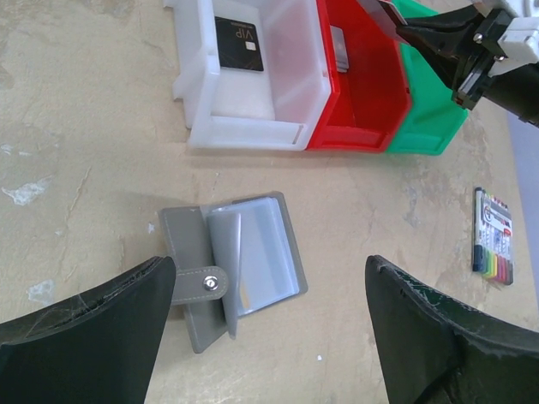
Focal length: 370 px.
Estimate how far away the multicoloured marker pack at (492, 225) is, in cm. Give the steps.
Actual size ≈ 14.3 cm
Edge pixels: (492, 196), (492, 280)
Size in pixels = 280 − 196 = 84 px
Distance from the camera = focal length × actual size / size in pixels = 370 × 14.3 / 84 = 63.0 cm
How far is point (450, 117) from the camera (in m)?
0.481
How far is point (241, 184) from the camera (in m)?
0.353
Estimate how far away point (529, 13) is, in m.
0.189
